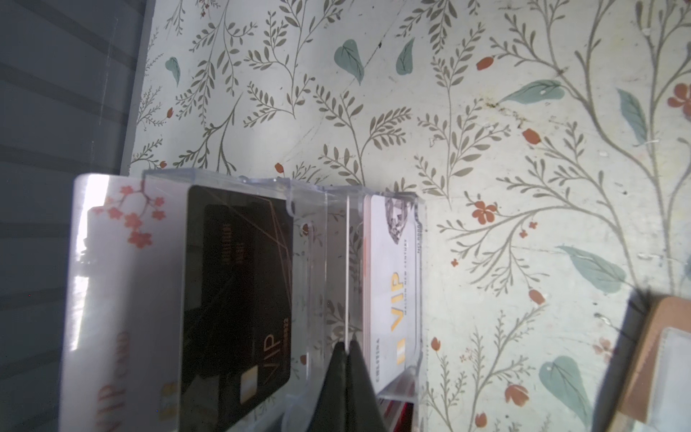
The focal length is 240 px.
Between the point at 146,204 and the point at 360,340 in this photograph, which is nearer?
the point at 146,204

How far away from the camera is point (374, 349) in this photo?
112 millimetres

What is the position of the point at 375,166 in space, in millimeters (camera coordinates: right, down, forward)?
(20, -32, 165)

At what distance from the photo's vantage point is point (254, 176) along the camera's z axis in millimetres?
191

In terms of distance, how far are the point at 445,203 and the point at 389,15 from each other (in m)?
0.127

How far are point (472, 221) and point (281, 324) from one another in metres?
0.121

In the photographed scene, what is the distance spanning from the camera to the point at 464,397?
0.143m

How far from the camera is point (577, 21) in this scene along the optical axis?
0.447ft

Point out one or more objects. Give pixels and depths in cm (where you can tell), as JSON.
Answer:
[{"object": "black card", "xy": [239, 280], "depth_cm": 10.0}, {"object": "clear plastic rack", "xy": [310, 224]}, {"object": "white card", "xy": [392, 284], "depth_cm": 12.4}]

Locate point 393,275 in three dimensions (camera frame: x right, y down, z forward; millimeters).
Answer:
(25, 29, 125)

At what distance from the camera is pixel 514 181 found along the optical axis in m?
0.141

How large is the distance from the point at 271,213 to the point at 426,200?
9.6 centimetres

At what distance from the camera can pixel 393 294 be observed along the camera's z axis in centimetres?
12.5

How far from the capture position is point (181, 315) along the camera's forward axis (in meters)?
0.085

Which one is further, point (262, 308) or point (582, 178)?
point (582, 178)

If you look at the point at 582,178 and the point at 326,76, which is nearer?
the point at 582,178

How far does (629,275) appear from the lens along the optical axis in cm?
12.5

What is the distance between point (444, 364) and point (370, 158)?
129 millimetres
